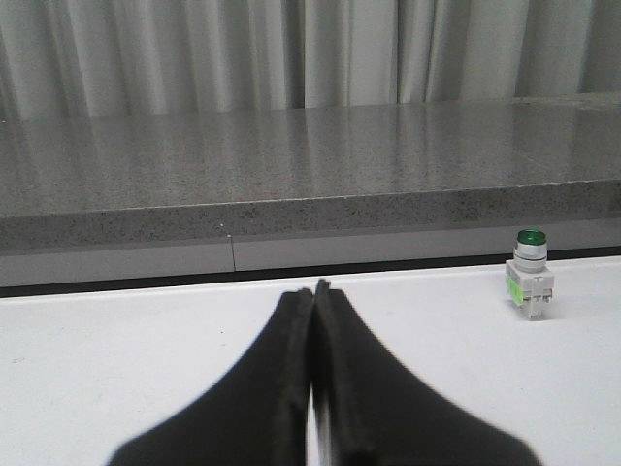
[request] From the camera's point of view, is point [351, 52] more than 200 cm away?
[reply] no
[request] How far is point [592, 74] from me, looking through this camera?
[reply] Around 116.0 cm.
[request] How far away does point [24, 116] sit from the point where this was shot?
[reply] Roughly 109.7 cm from the viewpoint.
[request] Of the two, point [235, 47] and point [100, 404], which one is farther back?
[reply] I think point [235, 47].
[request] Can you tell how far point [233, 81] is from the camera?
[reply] Looks like 108.9 cm.
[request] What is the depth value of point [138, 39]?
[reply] 104.5 cm.
